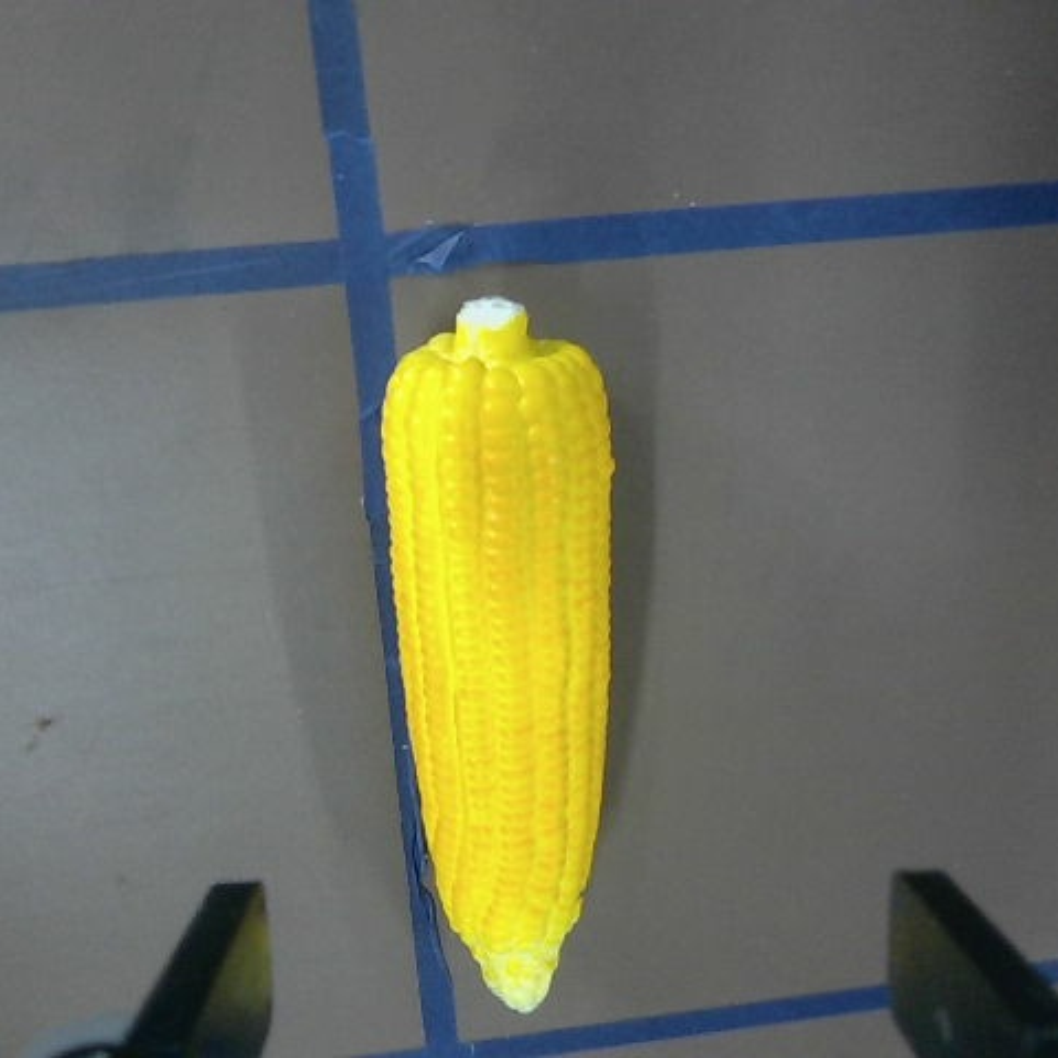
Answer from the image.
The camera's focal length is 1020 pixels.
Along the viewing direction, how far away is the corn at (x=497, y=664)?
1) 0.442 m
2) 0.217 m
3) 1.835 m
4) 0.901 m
2) 0.217 m
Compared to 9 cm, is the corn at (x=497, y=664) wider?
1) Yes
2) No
2) No
